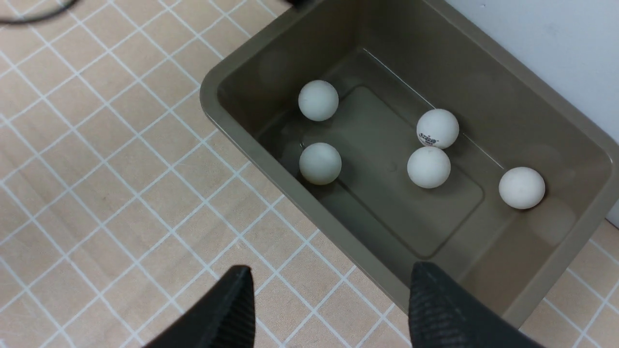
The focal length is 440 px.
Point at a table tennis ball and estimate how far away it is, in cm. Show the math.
Pixel: (319, 99)
Endpoints: (300, 91), (336, 109)
Span in pixels = √((336 - 300)² + (109 - 91)²) = 40 px
True span ≈ 3.9 cm
Distance = focal length · true span / span in pixels = 440 · 3.9 / 40 = 42.9 cm
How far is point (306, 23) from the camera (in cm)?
39.3
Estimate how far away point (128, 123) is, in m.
0.435
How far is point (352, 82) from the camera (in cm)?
46.9
